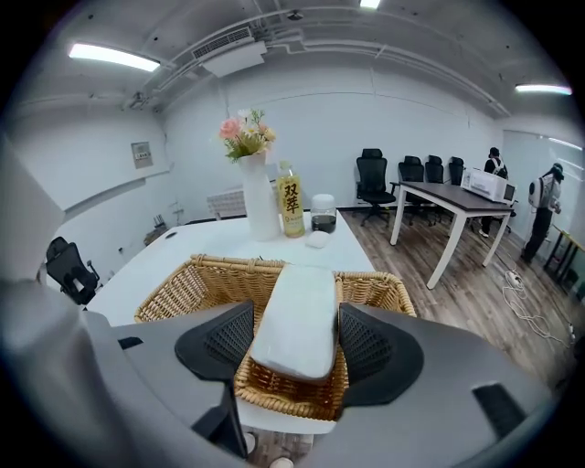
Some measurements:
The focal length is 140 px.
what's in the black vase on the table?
The vase is white, not black, and it has pink and yellow flowers in it.

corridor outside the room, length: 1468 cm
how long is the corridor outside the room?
The corridor is 1468 cm long.

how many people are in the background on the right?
There are two people.

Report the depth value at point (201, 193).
251.9 cm

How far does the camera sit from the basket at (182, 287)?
18.0 cm

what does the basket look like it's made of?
Woven wicker or rattan

